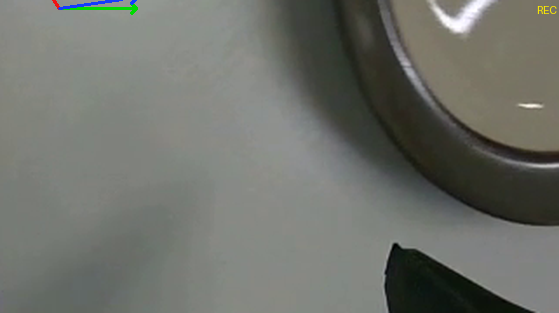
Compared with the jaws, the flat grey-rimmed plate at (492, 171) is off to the right.
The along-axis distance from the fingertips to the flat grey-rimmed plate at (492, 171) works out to 8.5 cm.
